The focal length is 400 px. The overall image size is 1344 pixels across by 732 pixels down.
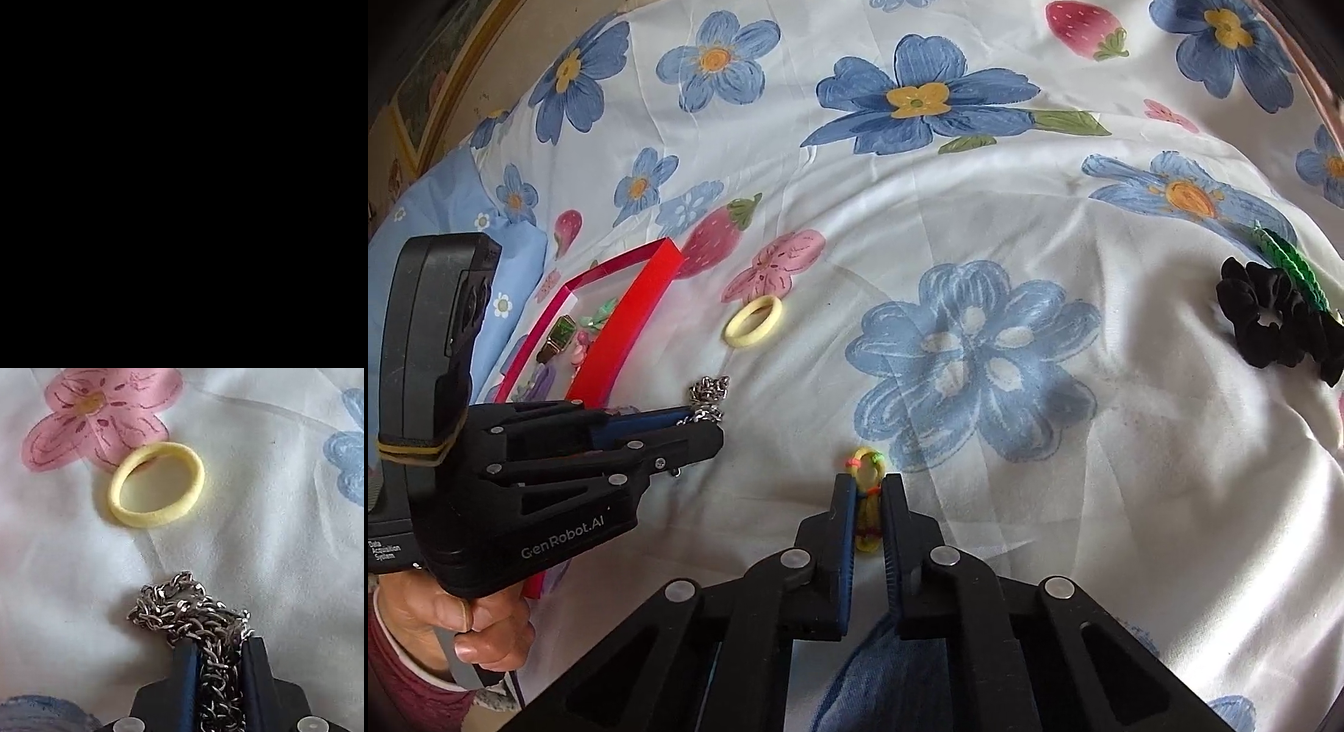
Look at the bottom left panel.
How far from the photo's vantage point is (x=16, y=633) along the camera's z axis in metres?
0.126

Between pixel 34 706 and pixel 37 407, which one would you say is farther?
pixel 37 407

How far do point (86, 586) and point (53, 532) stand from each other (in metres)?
0.027

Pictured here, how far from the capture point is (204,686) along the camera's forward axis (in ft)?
0.365

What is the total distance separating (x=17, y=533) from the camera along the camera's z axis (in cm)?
14.8

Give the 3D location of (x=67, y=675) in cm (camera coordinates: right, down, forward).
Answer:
(-3.6, 3.9, 11.9)

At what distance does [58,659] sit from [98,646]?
14mm

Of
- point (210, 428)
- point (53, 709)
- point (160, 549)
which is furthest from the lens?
point (210, 428)

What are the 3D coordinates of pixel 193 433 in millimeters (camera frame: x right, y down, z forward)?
(4, -49, 168)

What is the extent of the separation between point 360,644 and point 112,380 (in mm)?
160

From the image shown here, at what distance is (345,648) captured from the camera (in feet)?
0.390

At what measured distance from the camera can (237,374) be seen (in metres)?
0.184

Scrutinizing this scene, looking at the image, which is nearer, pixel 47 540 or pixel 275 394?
pixel 47 540

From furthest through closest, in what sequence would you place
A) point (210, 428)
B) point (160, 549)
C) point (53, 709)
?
point (210, 428)
point (160, 549)
point (53, 709)

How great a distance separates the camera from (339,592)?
0.129 m

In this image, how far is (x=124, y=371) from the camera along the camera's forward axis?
7.41 inches

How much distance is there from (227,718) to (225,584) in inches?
1.76

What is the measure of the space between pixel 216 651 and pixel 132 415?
0.366 ft

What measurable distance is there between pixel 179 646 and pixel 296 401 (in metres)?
0.126

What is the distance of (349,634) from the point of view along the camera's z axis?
121mm

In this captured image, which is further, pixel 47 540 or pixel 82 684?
pixel 47 540

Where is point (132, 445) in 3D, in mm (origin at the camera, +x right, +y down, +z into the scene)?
(-21, -44, 167)

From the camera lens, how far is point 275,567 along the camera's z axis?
0.135 m
